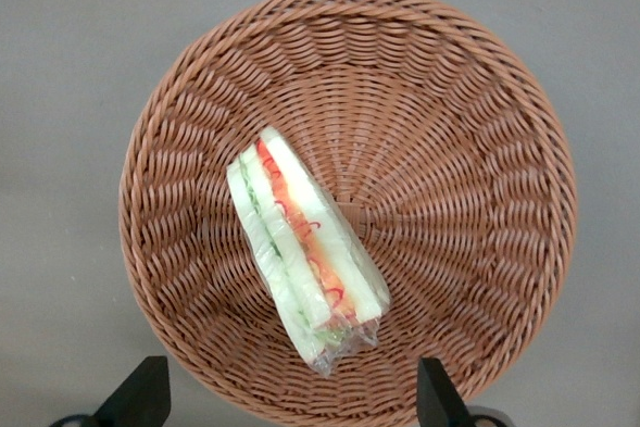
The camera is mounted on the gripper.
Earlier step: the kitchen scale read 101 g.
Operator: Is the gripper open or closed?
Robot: It is open.
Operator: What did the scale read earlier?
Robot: The scale read 101 g.
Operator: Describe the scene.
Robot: A round, reddish-brown wicker basket sits on a plain grey surface, seen from above. Inside it lies a wrapped sandwich with white bread and red and green filling. Two black gripper fingers show at the bottom edge of the photo.
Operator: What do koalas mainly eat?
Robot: Koalas mainly eat eucalyptus leaves.
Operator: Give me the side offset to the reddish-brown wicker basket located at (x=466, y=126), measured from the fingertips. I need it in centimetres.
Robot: right by 11
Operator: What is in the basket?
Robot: A sandwich in clear plastic wrap is in the basket.
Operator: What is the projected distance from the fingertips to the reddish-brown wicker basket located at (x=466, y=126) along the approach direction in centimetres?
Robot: 15
